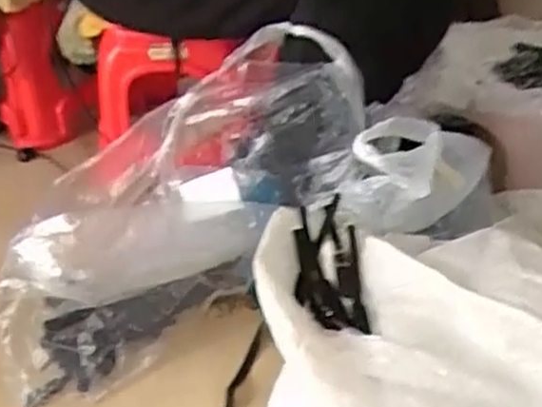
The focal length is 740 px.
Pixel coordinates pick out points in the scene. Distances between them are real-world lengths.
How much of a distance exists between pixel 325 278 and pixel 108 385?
1.035 feet

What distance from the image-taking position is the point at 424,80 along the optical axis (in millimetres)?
1078

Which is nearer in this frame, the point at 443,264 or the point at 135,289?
the point at 443,264

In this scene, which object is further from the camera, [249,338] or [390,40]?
[390,40]

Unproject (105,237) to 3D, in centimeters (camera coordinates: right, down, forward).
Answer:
(-20.7, 4.3, 91.0)

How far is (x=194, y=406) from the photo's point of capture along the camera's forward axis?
0.86 meters

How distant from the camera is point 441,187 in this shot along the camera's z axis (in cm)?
90.5

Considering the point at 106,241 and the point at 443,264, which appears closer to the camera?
the point at 443,264

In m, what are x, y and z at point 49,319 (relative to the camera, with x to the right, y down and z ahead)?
(-0.277, 0.145, 0.904)

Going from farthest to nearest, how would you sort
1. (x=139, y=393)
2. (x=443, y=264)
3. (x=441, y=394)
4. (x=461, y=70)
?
(x=461, y=70) > (x=139, y=393) > (x=443, y=264) > (x=441, y=394)

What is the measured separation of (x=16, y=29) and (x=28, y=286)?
53.7cm

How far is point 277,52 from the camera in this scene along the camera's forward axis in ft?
2.94

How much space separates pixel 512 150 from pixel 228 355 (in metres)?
0.48

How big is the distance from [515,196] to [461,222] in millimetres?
90

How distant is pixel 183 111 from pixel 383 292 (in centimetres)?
35.4

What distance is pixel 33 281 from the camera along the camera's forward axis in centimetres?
88.3

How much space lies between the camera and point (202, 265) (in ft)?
3.11

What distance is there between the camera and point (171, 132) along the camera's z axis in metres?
0.98

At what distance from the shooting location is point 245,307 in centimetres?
99.4

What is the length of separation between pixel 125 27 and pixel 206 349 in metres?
0.52

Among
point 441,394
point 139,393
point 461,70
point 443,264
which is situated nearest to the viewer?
point 441,394

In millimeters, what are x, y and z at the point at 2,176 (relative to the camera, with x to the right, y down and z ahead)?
(-469, -46, 1276)

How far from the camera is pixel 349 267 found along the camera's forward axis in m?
0.81
